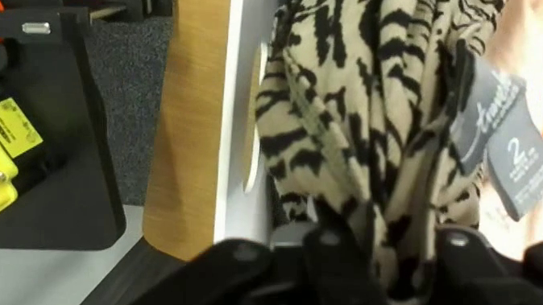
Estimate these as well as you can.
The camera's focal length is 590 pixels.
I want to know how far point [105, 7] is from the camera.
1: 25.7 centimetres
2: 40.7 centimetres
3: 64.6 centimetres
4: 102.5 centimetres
2: 40.7 centimetres
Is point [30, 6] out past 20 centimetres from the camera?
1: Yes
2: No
1: Yes
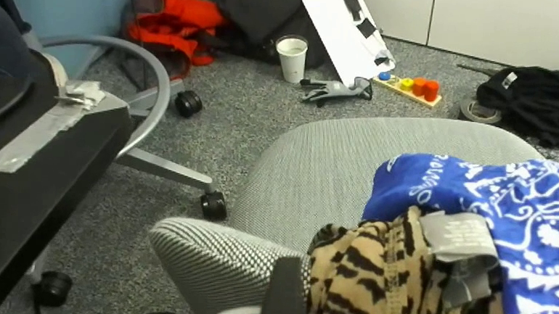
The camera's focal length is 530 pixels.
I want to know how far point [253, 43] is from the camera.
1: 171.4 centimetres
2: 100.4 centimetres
1: 171.4 centimetres
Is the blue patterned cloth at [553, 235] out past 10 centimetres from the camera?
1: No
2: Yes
2: Yes
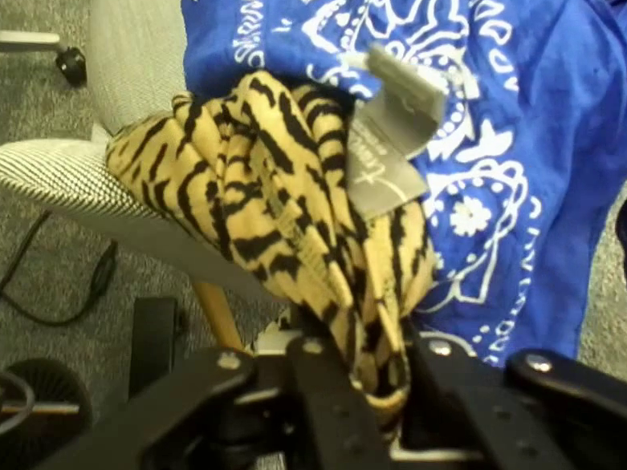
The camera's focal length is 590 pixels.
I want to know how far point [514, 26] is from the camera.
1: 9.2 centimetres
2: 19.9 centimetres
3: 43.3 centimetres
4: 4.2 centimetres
2: 19.9 centimetres
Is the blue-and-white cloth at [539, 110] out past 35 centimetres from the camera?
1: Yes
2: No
2: No
